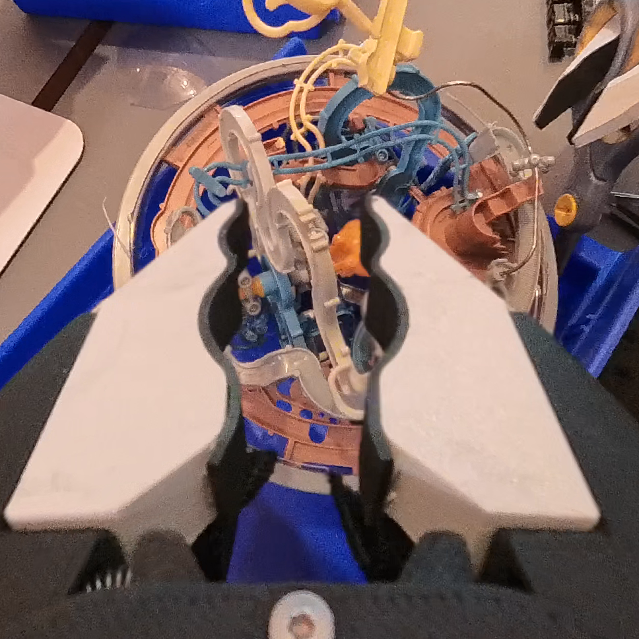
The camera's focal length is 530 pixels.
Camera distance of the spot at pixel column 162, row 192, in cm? approx. 24.4 cm
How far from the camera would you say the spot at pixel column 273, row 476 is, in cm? approx. 22.8 cm
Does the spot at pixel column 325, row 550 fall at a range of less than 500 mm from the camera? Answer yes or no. yes
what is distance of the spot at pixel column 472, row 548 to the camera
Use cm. approx. 6.7 cm
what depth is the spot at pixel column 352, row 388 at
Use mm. approx. 173 mm
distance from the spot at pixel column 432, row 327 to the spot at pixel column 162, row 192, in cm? approx. 18.9 cm
